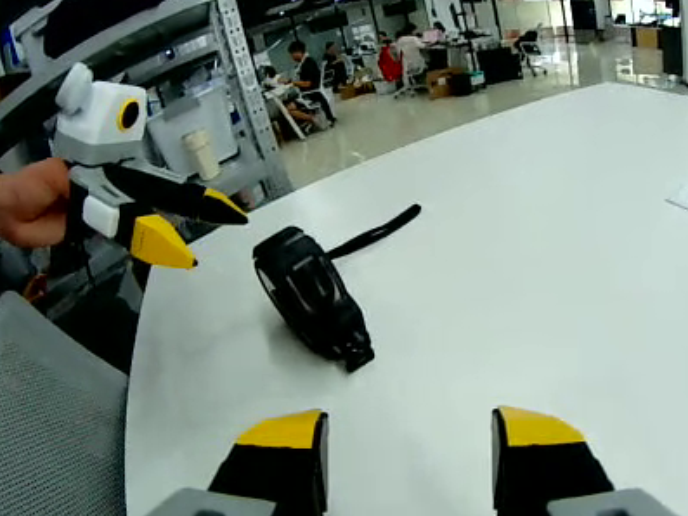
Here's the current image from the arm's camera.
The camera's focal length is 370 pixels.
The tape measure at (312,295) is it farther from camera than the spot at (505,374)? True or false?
true
